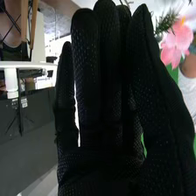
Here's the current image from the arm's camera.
Depth ordering question: the spot at (39, 17) in front of the spot at (0, 126) relative to the camera? True or false?
Answer:
False
Less than 960 millimetres from the camera: is that where the spot at (9, 109) is? True or false?
Answer:
True
closer to camera: the spot at (17, 11) or the spot at (12, 115)? Use a full sentence.
Answer:
Comparing how far the spot at (17, 11) and the spot at (12, 115) are from the camera, the nearer is the spot at (12, 115).
